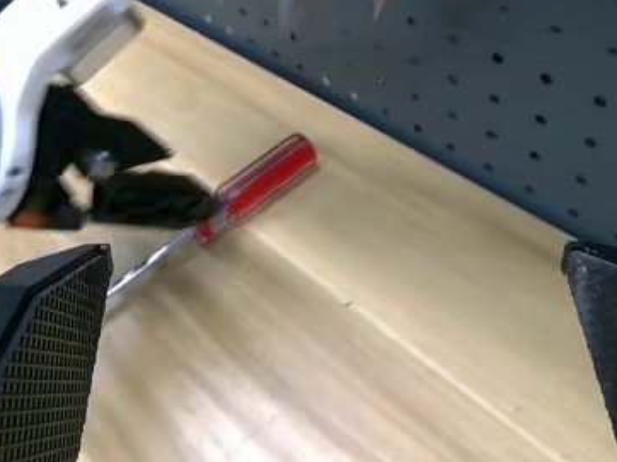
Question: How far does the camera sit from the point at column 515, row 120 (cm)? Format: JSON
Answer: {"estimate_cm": 33.7}

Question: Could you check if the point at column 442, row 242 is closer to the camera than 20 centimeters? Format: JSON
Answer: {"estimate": false}

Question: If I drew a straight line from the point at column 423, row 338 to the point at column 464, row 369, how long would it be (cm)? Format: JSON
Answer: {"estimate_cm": 2.4}

